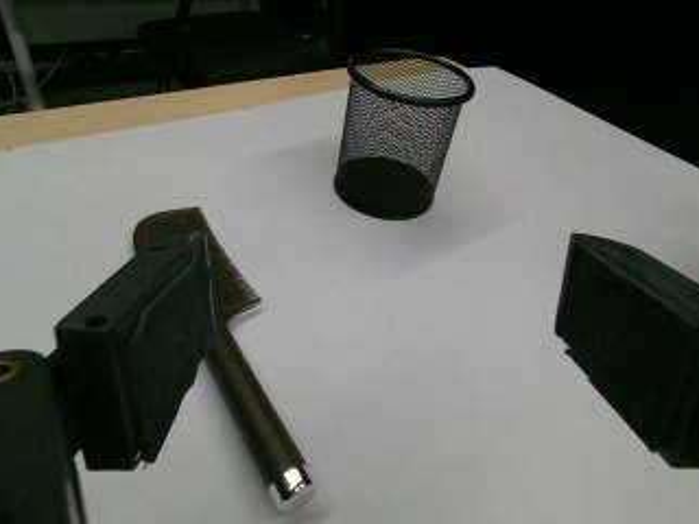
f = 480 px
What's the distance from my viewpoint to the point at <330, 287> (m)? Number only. 0.306
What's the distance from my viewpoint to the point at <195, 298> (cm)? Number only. 9.7
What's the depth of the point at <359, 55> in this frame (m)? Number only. 0.339
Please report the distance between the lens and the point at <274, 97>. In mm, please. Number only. 539
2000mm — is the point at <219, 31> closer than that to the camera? Yes
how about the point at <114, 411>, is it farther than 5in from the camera No
